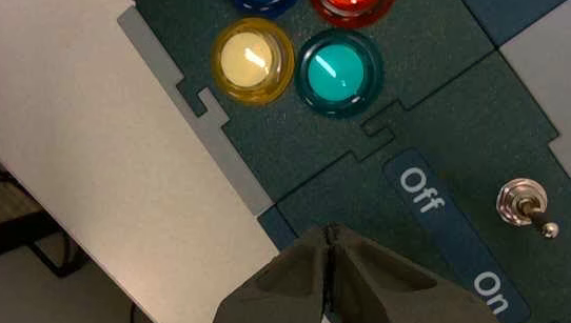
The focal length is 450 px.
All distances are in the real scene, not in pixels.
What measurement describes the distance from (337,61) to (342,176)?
0.140 feet

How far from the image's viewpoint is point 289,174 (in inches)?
6.80

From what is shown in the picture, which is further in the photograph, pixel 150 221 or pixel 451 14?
pixel 150 221

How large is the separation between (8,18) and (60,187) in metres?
0.12

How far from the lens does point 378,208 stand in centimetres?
16.7

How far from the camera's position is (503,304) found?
0.16 m

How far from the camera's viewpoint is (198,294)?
28.9 centimetres

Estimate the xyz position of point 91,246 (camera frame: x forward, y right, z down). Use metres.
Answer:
(0.303, -0.130, 0.057)

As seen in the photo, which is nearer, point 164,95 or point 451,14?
point 451,14

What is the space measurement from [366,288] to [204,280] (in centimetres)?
21.3

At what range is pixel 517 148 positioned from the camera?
0.15m

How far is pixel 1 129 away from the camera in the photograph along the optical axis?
307 millimetres

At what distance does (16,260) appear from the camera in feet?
1.65

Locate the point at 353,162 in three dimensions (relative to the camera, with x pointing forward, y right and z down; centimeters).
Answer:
(16.7, 2.6, 0.0)

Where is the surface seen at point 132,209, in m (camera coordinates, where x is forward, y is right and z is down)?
(0.292, -0.098, 0.031)

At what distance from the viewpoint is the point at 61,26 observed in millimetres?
286

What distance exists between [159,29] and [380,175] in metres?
0.10

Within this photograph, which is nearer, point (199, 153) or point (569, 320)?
point (569, 320)

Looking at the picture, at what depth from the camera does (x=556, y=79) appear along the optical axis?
0.15 m

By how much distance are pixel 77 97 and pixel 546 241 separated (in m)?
0.27

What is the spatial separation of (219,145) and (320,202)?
4.6 centimetres
